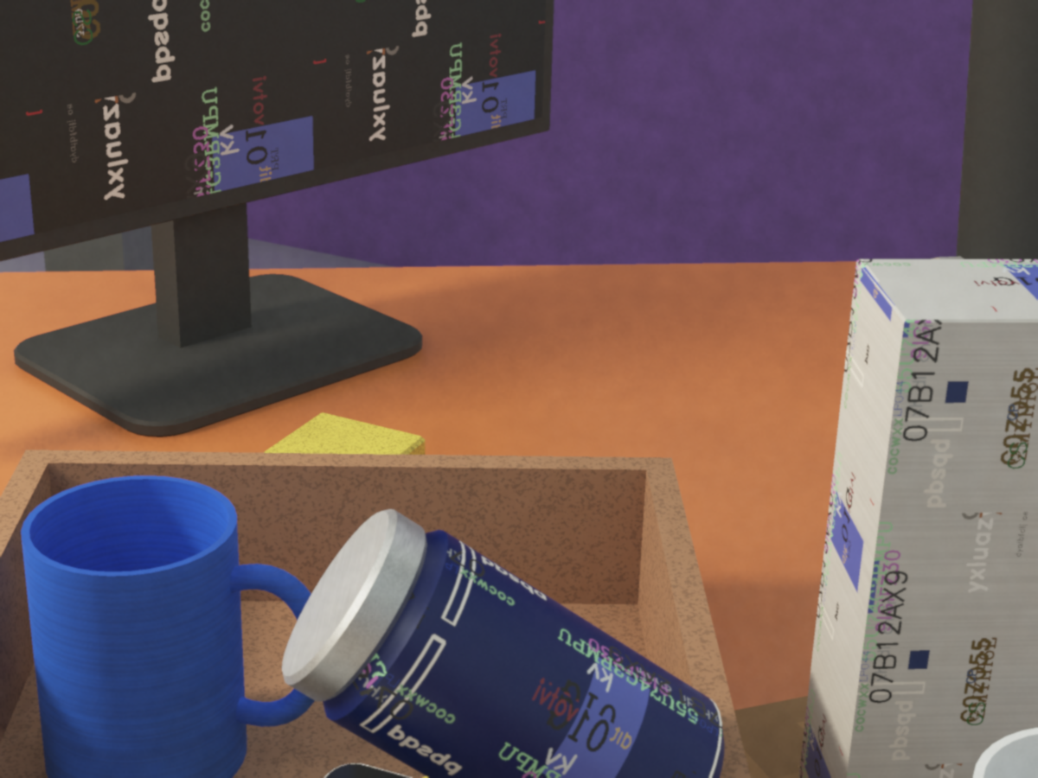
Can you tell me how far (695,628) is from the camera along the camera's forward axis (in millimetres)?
664

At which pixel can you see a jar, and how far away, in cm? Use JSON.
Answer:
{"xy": [485, 670], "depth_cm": 53.6}

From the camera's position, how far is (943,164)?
302.0cm

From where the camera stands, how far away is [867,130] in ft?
10.037

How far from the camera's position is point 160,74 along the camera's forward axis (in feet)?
3.259

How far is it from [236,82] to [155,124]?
2.40 inches

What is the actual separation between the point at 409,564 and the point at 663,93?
108.50 inches

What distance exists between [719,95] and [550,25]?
6.568 ft

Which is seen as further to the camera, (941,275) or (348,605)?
(941,275)

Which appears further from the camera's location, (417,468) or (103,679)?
(417,468)

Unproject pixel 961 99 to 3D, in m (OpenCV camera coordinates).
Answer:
(0.767, -0.502, 2.966)

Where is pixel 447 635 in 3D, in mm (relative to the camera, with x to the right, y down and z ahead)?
(-22, 77, 533)

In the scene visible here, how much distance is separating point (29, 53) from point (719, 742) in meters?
0.576

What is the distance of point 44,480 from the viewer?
0.773 meters

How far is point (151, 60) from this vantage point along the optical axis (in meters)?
0.986

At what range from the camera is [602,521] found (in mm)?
800

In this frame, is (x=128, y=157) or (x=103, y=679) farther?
(x=128, y=157)

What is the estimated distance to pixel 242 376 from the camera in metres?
1.039
